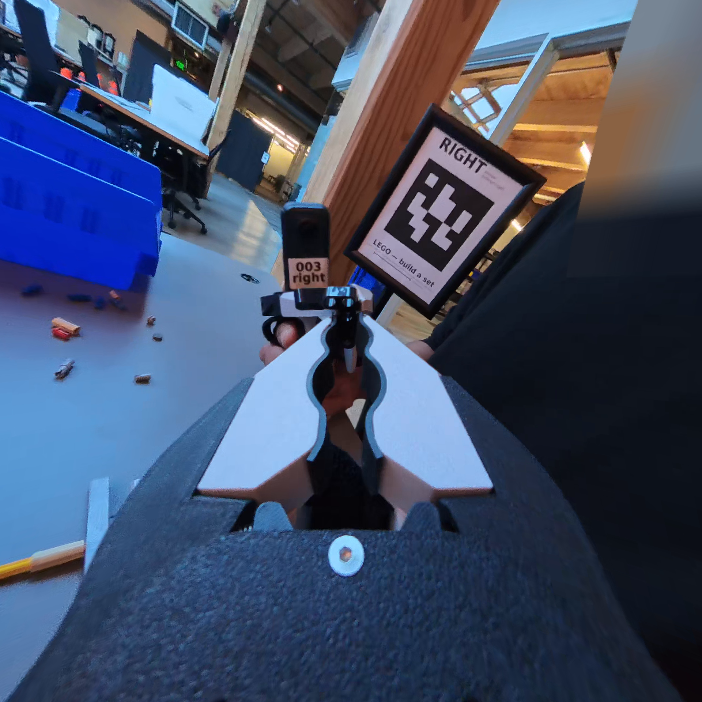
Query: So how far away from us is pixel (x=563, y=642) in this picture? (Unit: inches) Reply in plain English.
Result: Looking through the camera, pixel (x=563, y=642) is about 1.6 in away.
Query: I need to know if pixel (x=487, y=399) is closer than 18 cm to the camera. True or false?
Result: false
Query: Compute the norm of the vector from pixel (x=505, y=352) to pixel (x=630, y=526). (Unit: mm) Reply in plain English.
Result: Going straight from pixel (x=505, y=352) to pixel (x=630, y=526) covers 143 mm.
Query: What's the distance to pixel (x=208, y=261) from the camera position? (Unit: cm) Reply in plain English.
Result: From the lens, pixel (x=208, y=261) is about 50.7 cm away.
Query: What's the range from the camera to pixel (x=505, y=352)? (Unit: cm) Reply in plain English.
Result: From the viewpoint of this photo, pixel (x=505, y=352) is 27.0 cm away.
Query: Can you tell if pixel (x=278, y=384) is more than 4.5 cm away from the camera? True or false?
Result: true
